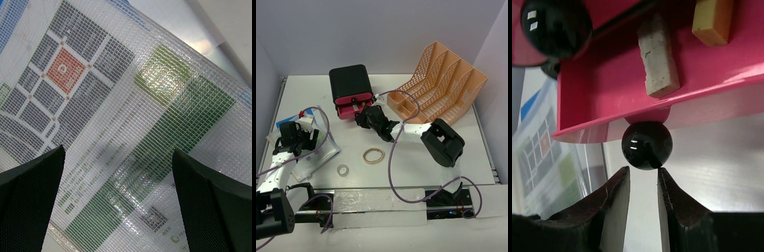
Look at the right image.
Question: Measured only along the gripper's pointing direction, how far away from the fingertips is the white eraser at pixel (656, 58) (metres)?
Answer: 0.057

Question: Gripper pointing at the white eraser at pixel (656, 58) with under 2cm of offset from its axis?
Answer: No

